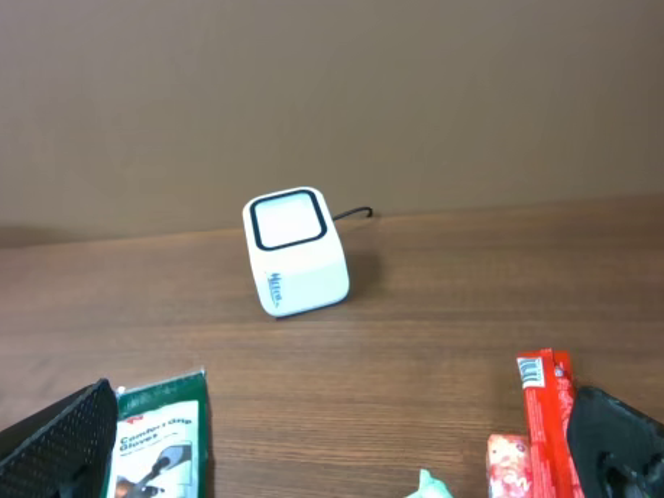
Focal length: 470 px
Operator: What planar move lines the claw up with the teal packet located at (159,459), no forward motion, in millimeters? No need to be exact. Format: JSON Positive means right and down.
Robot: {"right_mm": -125, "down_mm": 198}
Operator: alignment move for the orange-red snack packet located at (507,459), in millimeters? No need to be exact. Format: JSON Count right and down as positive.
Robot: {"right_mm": 89, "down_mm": 146}
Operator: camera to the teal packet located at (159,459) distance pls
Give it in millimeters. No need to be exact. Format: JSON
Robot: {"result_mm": 317}
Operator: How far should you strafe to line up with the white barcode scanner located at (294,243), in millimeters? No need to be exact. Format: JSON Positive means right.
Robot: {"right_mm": -49}
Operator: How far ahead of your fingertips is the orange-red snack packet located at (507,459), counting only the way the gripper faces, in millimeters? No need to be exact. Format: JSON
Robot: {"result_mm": 110}
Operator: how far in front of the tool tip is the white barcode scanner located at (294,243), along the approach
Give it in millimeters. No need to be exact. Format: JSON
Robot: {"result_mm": 343}
